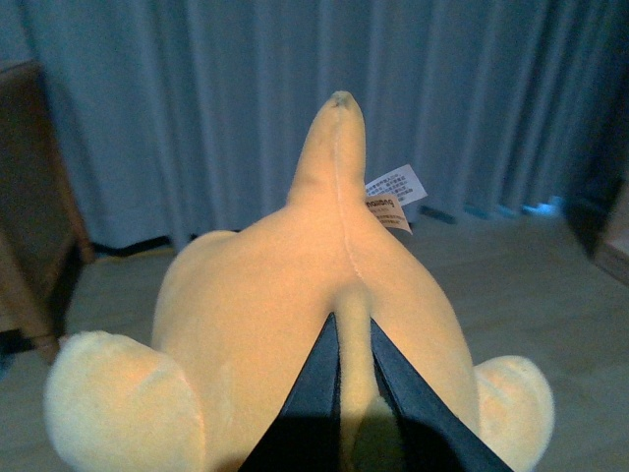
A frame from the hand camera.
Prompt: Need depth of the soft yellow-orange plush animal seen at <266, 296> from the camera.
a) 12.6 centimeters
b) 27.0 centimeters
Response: a)

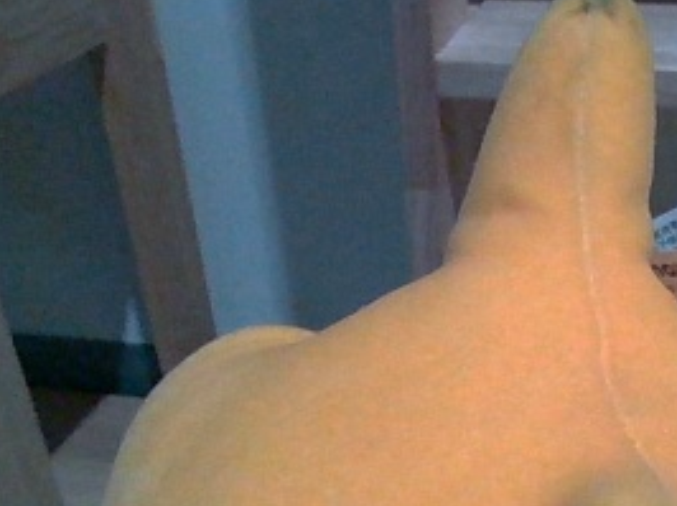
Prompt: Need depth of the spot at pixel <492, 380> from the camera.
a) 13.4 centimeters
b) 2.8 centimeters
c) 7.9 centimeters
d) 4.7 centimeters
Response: a)

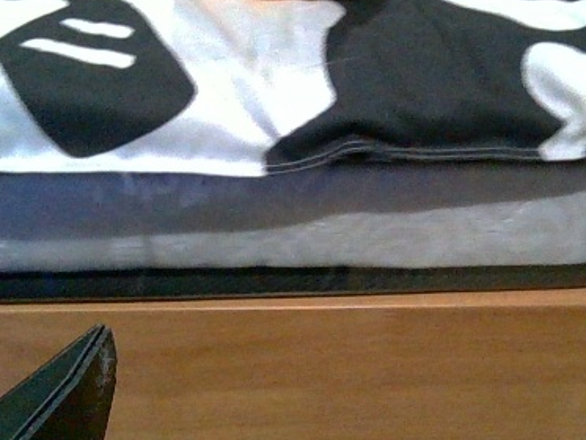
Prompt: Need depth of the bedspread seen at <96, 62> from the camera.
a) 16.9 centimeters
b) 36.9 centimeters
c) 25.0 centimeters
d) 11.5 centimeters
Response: c)

